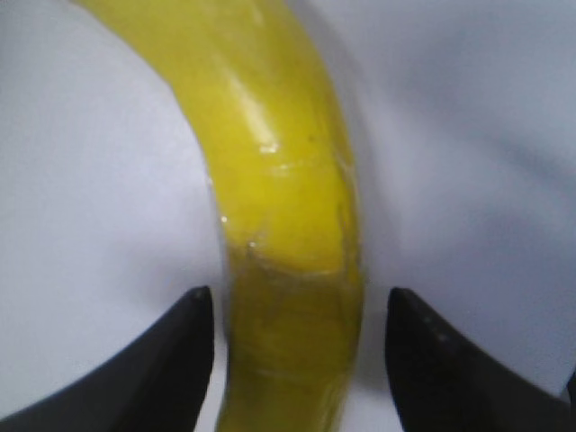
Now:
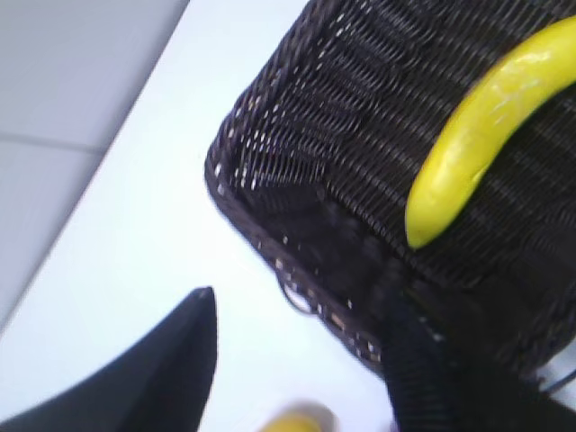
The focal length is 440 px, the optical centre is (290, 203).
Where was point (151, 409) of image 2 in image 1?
on the gripper
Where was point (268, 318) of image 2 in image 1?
out of view
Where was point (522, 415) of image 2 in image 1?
on the gripper
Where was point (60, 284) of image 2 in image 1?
out of view
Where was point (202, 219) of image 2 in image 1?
out of view
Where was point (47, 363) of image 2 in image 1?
out of view
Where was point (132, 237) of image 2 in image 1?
out of view
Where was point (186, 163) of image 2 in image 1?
out of view
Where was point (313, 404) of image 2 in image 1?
out of view
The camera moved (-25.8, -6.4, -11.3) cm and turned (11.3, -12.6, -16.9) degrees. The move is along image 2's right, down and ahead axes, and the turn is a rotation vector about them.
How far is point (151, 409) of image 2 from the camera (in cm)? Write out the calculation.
Same point in image 1: it moves with the camera, so can't triangulate
Estimated depth ≈ 7.2 cm
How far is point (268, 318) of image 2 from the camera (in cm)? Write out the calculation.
Same point in image 1: out of view, so can't triangulate
Estimated depth ≈ 30.9 cm
